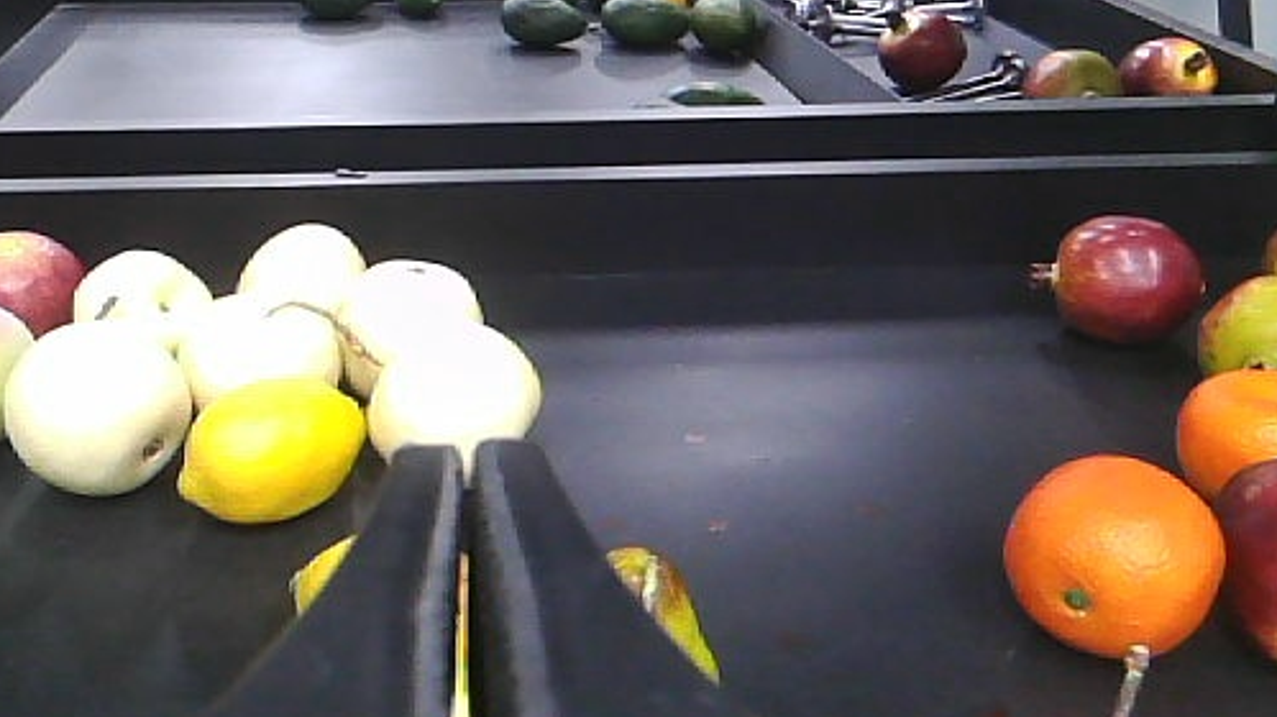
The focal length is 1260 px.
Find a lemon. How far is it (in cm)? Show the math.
Location: (272, 446)
Edges: (186, 455), (360, 446)
Span in the image = sqrt((360 - 186)^2 + (455 - 446)^2) = 174 px
True span: about 8.1 cm
Depth = focal length * true span / span in the image = 1260 * 8.1 / 174 = 58.7 cm
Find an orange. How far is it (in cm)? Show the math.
Location: (1114, 549)
Edges: (1083, 648), (1146, 461)
Span in the image = sqrt((1146 - 1083)^2 + (648 - 461)^2) = 197 px
True span: about 7.9 cm
Depth = focal length * true span / span in the image = 1260 * 7.9 / 197 = 50.5 cm
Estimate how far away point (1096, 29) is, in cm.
126.6
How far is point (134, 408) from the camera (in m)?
0.60
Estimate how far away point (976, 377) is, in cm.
72.4
